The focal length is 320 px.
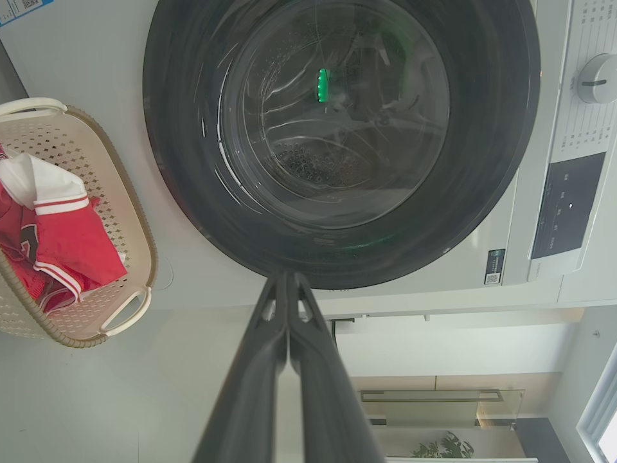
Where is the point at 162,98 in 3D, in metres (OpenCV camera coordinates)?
(-0.195, -0.178, 0.409)

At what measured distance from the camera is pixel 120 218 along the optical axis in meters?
0.474

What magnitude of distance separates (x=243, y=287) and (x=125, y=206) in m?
0.244

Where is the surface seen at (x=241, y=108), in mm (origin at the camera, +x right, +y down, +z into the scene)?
(-97, -179, 460)

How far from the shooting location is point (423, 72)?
0.424 metres

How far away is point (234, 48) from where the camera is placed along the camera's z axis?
410 millimetres

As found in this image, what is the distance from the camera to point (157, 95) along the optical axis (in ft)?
1.337

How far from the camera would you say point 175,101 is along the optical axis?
0.412 metres

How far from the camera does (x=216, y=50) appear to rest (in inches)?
15.76

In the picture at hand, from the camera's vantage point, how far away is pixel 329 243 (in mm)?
501

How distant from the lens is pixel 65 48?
15.49 inches

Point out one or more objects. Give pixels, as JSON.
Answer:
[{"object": "red clothes", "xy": [56, 238]}, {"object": "washing machine", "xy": [511, 257]}]

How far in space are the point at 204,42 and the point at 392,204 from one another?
1.095 feet

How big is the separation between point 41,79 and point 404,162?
0.527 m

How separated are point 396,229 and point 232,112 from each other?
0.979 ft
